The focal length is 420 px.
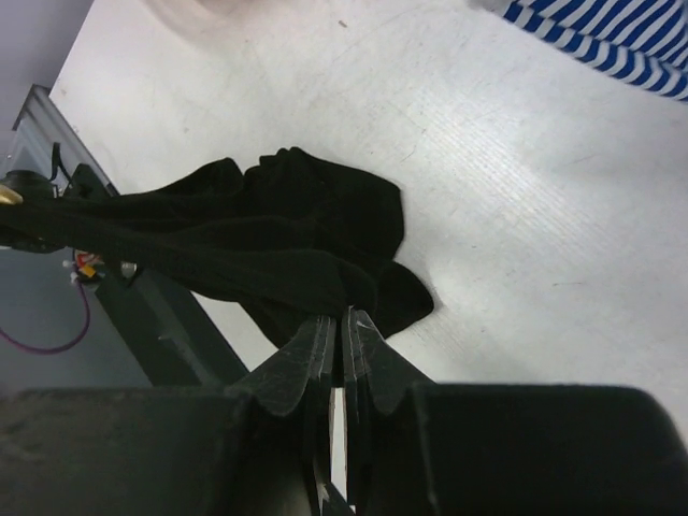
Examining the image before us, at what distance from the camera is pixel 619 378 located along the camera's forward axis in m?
0.32

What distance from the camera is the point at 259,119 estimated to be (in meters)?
0.47

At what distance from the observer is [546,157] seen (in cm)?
34.1

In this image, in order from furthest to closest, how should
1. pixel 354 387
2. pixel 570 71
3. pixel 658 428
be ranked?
pixel 570 71, pixel 354 387, pixel 658 428

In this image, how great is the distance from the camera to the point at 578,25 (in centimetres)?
15.2

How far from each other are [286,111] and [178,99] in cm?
17.0

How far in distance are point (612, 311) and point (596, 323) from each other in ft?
0.05

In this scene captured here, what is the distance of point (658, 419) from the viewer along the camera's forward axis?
0.03 metres

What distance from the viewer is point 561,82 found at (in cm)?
33.6

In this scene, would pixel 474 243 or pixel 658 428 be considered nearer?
pixel 658 428

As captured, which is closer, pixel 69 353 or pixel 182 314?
pixel 182 314

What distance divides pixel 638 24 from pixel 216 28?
47.4 cm

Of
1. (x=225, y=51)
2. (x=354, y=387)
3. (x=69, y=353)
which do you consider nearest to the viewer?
(x=354, y=387)

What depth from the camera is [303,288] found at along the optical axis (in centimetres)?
16.6

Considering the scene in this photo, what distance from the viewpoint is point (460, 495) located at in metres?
0.03

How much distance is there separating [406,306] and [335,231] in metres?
0.10

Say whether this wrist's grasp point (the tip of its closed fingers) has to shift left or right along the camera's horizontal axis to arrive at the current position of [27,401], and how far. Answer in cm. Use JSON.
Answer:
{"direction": "left", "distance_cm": 2.2}

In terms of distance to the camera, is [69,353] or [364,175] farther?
[69,353]

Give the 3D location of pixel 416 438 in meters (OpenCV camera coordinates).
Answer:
(0.006, 0.015, 0.034)

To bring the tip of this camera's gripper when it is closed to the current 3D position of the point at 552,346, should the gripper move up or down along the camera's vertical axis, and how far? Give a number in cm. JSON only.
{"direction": "down", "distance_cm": 5.4}

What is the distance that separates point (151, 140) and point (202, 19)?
165mm

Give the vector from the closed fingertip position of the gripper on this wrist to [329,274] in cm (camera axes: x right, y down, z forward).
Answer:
(-0.2, -1.2, 1.3)

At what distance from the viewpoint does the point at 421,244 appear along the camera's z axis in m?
0.39

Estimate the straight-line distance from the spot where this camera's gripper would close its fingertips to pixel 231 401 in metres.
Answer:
0.11

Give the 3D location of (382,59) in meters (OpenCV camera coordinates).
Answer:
(0.039, -0.190, 0.407)

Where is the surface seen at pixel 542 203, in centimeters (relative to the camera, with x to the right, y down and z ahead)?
(16.3, -4.3, 34.2)

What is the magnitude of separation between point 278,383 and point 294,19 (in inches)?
18.45
